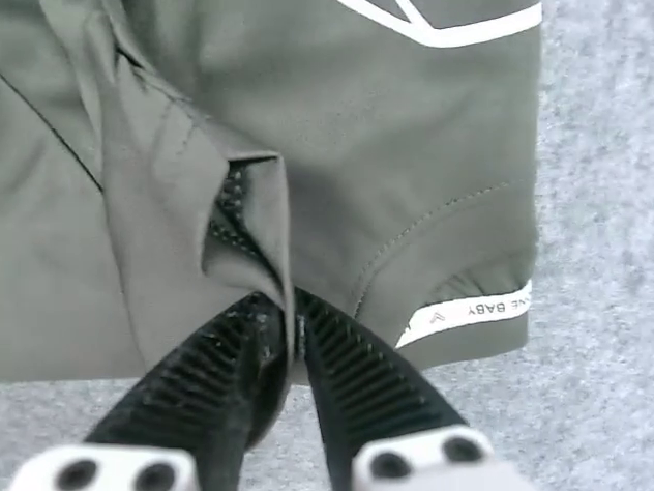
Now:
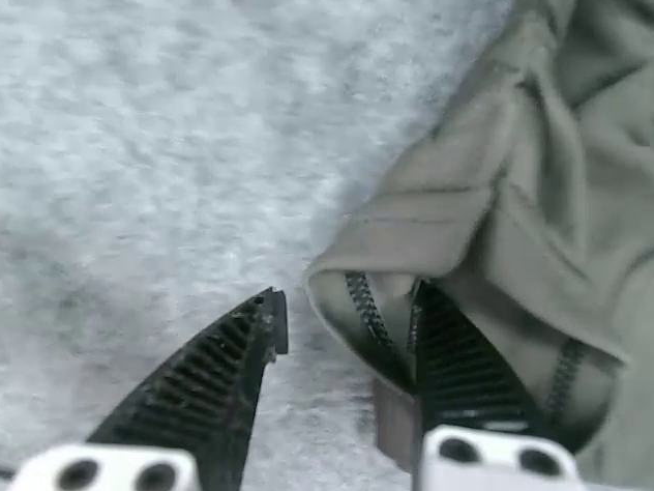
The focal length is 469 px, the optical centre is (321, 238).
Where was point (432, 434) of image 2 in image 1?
on the gripper
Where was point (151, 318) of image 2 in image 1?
out of view
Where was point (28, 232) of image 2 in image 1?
out of view
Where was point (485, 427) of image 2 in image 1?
on the gripper
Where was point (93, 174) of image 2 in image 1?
out of view
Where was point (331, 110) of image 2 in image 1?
out of view
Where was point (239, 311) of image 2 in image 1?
on the gripper
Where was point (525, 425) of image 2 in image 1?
on the gripper
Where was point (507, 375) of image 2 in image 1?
on the gripper
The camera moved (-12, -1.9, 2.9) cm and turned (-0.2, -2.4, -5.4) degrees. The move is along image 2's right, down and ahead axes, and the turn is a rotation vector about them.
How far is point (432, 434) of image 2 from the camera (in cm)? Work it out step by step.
In image 1: it moves with the camera, so can't triangulate
Estimated depth ≈ 7.8 cm
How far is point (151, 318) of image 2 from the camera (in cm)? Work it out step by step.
In image 1: out of view, so can't triangulate
Estimated depth ≈ 14.3 cm
